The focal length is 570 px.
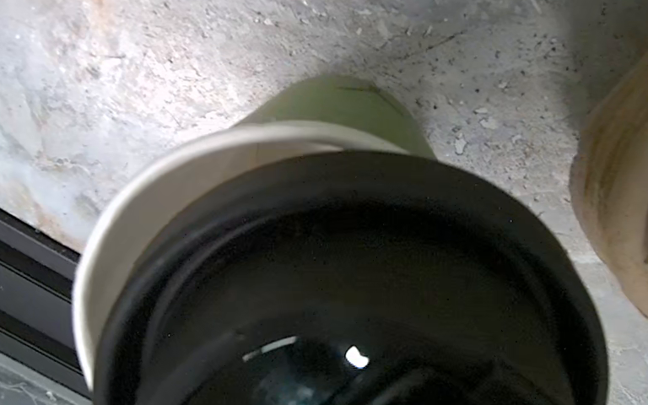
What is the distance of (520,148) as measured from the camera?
0.206 metres

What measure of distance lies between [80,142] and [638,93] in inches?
7.52

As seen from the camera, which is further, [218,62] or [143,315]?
[218,62]

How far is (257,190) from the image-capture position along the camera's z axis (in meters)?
0.089

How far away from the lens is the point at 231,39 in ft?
0.662

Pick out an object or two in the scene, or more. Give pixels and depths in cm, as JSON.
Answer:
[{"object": "takeout coffee", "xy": [337, 370], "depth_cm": 8.1}]

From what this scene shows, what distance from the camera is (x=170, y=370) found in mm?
83

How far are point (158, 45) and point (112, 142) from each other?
1.60 inches

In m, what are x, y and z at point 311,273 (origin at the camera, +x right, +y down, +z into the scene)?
(-0.001, 0.009, 0.081)

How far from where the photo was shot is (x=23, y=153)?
22.6 cm

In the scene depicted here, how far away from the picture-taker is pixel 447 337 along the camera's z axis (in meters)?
0.075

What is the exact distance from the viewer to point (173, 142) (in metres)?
0.218

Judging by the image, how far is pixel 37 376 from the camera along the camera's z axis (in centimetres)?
26.1

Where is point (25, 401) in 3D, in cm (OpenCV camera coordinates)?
(-13.2, 8.2, 26.6)

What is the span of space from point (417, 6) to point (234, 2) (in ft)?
0.207

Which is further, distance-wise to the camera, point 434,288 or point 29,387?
point 29,387

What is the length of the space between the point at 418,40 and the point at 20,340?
0.206 meters

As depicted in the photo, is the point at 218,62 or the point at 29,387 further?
the point at 29,387
